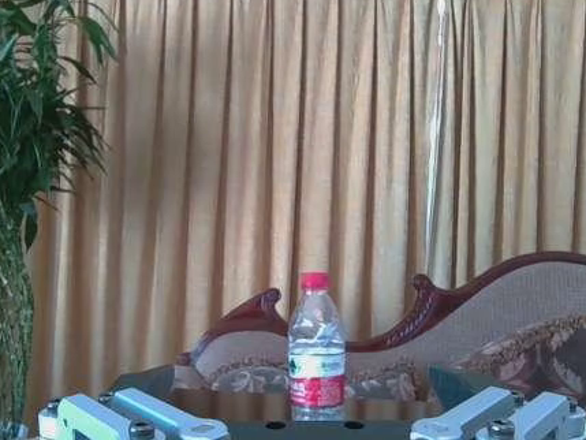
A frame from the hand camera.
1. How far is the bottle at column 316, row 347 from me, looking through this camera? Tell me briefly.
The camera is 0.6 m from the bottle at column 316, row 347.
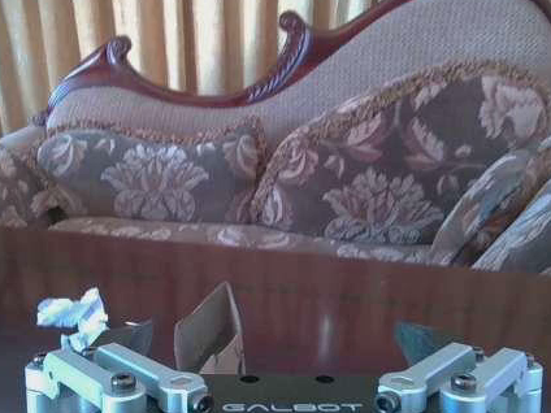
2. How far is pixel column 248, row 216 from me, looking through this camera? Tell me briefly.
The camera is 1.5 m from pixel column 248, row 216.
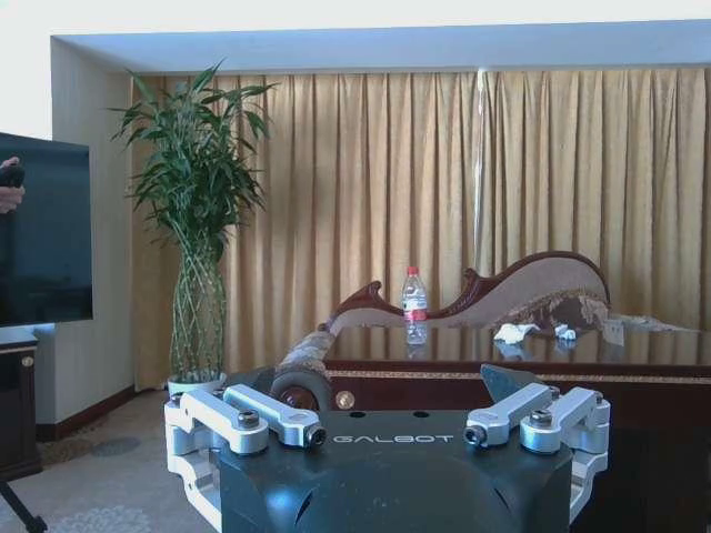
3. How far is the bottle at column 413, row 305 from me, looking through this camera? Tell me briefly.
The camera is 1.2 m from the bottle at column 413, row 305.
